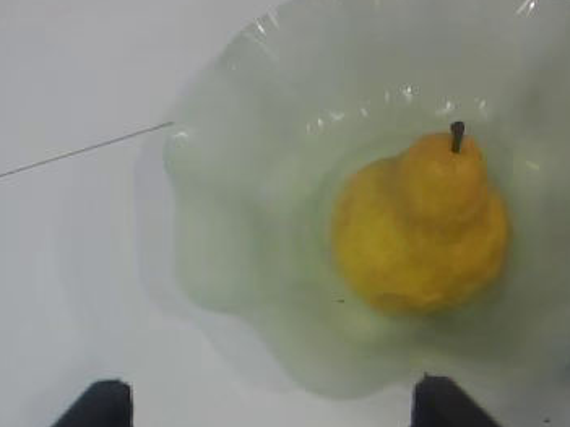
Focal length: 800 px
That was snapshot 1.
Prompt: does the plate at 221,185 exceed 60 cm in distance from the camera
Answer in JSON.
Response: {"answer": false}

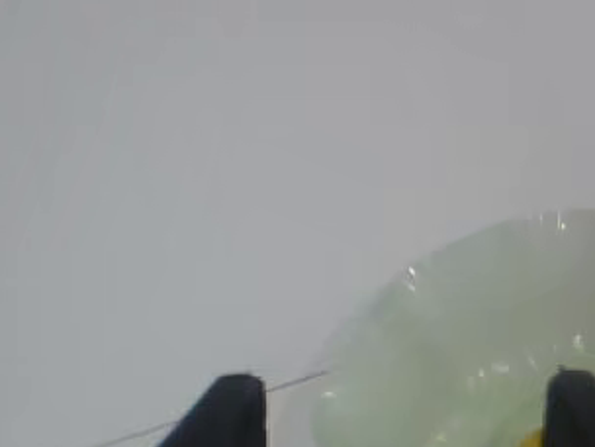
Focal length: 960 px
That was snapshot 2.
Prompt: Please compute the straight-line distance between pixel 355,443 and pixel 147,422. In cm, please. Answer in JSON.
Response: {"answer_cm": 13.8}

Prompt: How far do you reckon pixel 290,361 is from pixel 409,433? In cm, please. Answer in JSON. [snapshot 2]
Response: {"answer_cm": 9.3}

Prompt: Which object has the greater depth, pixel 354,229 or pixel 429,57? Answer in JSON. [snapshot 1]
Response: {"answer": "pixel 429,57"}

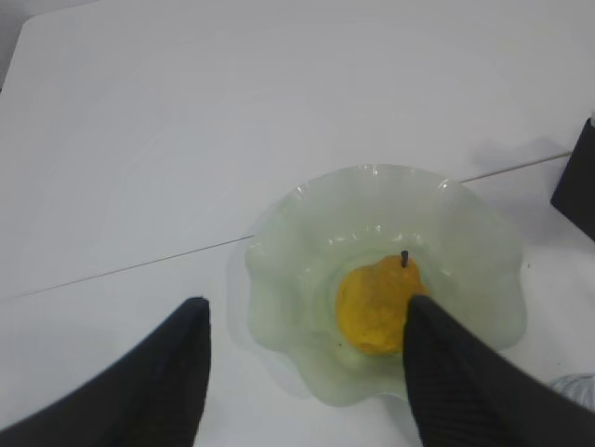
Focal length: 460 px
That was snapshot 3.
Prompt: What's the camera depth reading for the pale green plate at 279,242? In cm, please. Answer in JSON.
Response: {"answer_cm": 40.5}

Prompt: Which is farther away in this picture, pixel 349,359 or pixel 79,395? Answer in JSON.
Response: {"answer": "pixel 349,359"}

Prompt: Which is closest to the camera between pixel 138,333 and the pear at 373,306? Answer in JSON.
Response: {"answer": "pear at 373,306"}

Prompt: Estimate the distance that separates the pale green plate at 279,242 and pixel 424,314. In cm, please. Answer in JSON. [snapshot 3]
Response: {"answer_cm": 30.4}

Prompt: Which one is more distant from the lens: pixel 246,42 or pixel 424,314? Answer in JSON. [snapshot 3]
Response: {"answer": "pixel 246,42"}

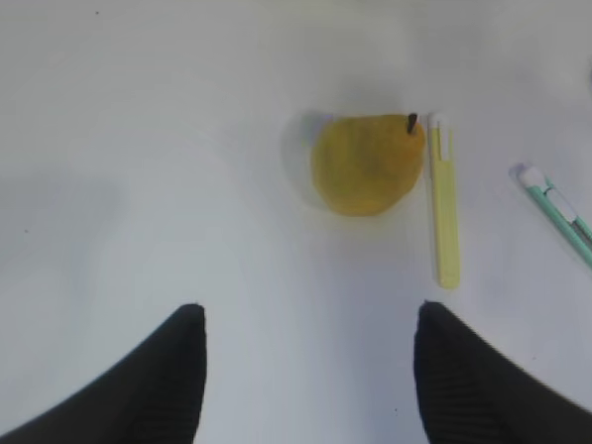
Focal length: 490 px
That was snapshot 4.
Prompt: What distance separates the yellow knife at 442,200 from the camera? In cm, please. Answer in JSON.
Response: {"answer_cm": 35.8}

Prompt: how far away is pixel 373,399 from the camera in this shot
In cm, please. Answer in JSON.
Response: {"answer_cm": 34.8}

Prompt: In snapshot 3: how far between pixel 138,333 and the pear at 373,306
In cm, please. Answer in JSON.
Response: {"answer_cm": 22.2}

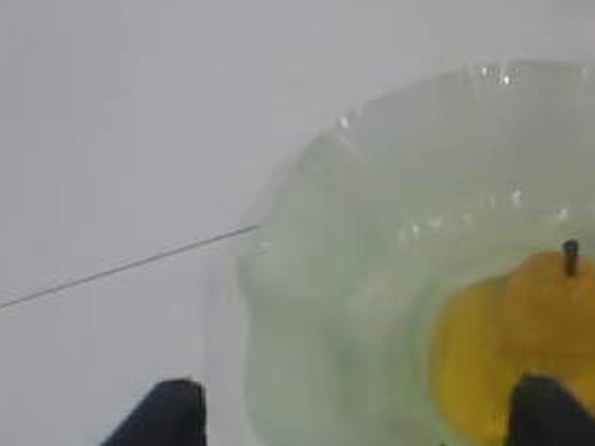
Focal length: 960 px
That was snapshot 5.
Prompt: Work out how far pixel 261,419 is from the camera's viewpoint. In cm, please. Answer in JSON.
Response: {"answer_cm": 35.5}

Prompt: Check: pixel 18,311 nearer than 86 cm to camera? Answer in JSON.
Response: {"answer": true}

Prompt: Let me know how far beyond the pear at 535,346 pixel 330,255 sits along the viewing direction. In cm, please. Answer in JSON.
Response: {"answer_cm": 9.2}

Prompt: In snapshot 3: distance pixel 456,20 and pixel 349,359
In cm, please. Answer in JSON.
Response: {"answer_cm": 50.9}

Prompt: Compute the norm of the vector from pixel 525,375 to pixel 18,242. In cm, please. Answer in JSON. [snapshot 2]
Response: {"answer_cm": 34.0}

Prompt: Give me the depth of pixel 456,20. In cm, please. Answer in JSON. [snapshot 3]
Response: {"answer_cm": 64.7}

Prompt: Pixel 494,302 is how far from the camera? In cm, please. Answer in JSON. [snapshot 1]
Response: {"answer_cm": 35.6}

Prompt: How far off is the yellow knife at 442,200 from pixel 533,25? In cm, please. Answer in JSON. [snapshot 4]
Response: {"answer_cm": 16.3}

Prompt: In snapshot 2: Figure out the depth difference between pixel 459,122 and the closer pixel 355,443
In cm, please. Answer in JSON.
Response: {"answer_cm": 18.3}

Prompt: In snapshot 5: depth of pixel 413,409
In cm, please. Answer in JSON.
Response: {"answer_cm": 39.6}

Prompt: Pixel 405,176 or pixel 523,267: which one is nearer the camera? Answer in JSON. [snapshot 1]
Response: {"answer": "pixel 405,176"}

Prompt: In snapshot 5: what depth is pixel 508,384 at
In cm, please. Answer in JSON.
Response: {"answer_cm": 33.3}

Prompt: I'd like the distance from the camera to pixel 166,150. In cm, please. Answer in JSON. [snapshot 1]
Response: {"answer_cm": 37.1}

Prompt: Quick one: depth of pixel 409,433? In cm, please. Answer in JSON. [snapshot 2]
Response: {"answer_cm": 43.2}

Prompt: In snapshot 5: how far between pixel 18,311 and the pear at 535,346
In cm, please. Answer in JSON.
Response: {"answer_cm": 26.4}

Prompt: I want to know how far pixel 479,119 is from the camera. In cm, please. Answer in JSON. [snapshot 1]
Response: {"answer_cm": 40.8}

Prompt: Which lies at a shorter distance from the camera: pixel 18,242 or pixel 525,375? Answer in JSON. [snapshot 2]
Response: {"answer": "pixel 525,375"}

